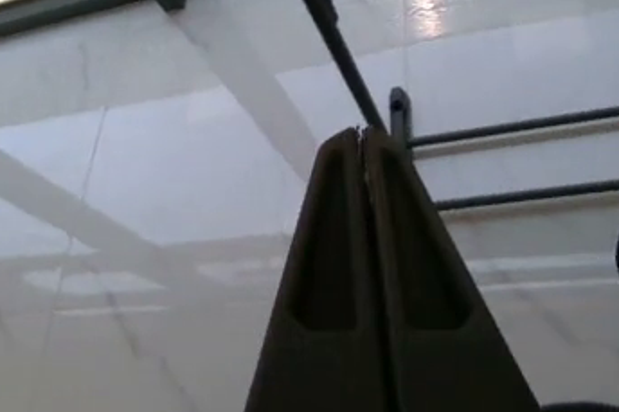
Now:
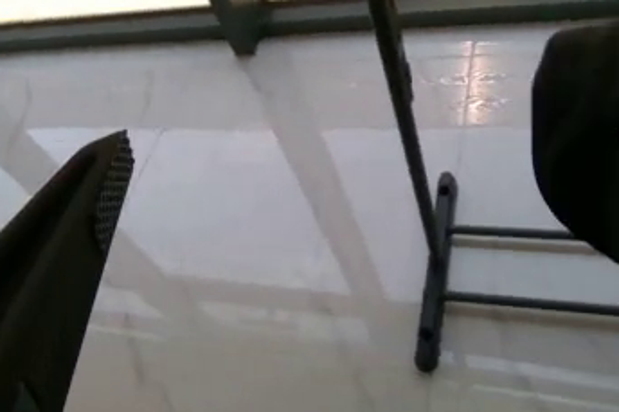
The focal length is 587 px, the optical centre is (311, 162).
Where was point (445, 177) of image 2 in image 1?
[395, 92]
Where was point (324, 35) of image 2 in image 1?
out of view
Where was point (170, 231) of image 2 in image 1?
[135, 203]
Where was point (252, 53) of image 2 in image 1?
[181, 6]
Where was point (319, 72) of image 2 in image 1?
[253, 13]
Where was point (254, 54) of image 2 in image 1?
[184, 7]
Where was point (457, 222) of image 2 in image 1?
[415, 134]
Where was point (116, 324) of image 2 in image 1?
[98, 305]
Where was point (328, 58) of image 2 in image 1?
out of view
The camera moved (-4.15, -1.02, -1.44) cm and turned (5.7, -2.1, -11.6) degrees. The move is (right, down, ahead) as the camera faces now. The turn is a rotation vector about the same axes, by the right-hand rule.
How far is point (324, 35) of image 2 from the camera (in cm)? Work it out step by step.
In image 1: out of view, so can't triangulate
Depth by eye ≈ 140.6 cm
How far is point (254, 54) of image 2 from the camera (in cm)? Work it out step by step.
In image 1: (184, 7)
Lens distortion: small
Without the rotation = (184, 7) rotated by (-5.7, 2.1, 11.6) degrees = (236, 49)
Shift in x = 236 - 254 = -18 px
Pixels from centre = 236 - 311 = -75 px
Depth = (focal length · move right - pixels from centre · move ahead) / shift = (587 · (-4.15) - (-75) · (-1.44)) / (-18) = (-2436.05 - 108) / (-18) = -2544.05 / (-18) = 141.3 cm
